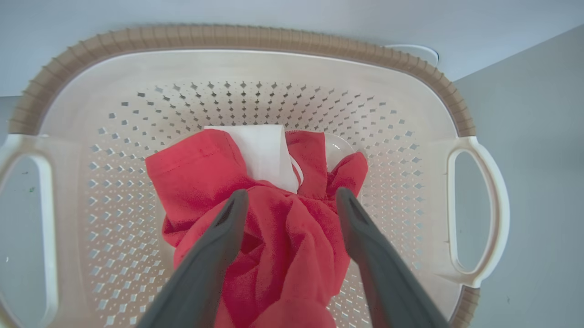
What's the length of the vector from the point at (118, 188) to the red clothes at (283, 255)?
15.5 cm
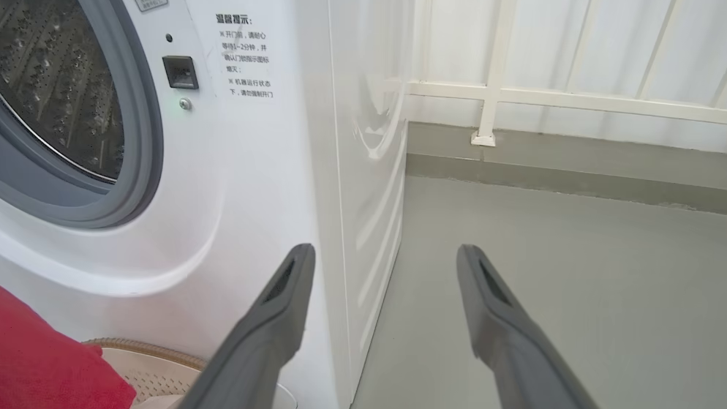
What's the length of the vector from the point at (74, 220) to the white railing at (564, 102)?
114.0 cm
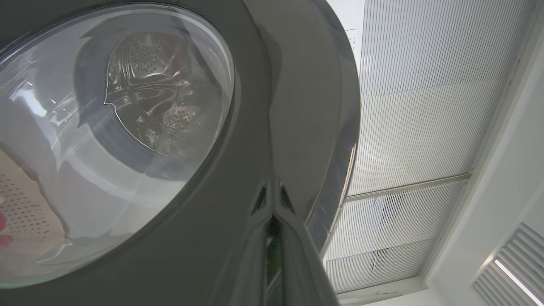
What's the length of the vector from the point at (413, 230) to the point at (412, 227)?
4.3 cm
